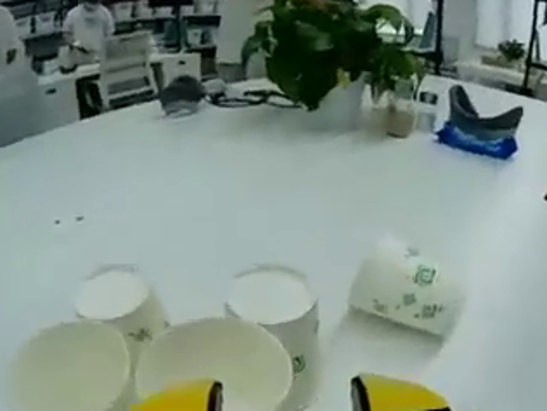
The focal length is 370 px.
Question: What's the small cup at column 400, row 287's width? [mm]
Answer: 55

Question: What's the distance from my viewpoint to the small cup at column 400, row 287? [mm]
Answer: 261

Question: The potted plant at column 322, row 52 — depth? [mm]
Answer: 656

Question: How far is the potted plant at column 322, row 52 located from the small cup at column 400, row 287? [mm]
Answer: 533

